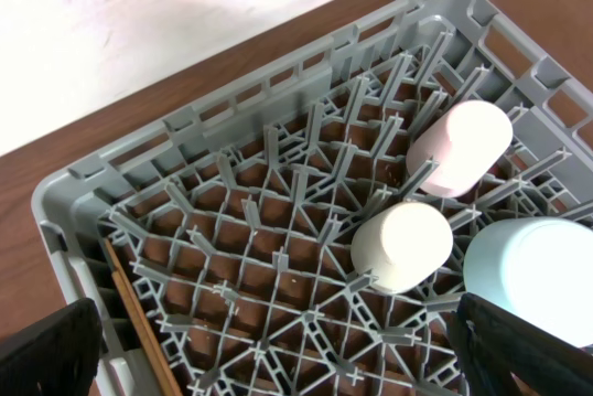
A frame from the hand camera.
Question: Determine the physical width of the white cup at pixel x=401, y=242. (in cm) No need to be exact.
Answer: Approx. 7 centimetres.

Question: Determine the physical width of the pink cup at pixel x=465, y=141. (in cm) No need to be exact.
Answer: Approx. 6 centimetres.

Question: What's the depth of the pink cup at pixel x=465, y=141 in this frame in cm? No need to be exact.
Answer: Approx. 31 centimetres.

